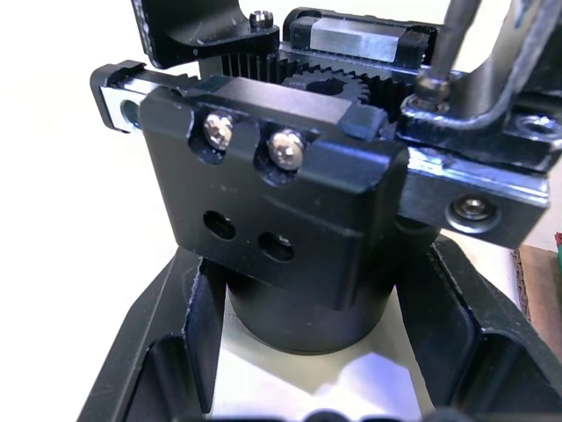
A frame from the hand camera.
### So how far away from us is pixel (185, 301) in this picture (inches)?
2.5 in from the camera.

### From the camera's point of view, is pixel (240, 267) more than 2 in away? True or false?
true

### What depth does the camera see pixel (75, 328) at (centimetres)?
The camera is 9.5 cm from pixel (75, 328).

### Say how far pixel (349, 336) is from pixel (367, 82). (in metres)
Somewhere around 0.057 m.

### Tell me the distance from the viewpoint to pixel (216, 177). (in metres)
Maybe 0.057 m.

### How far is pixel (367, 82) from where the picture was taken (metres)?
Approximately 0.070 m.

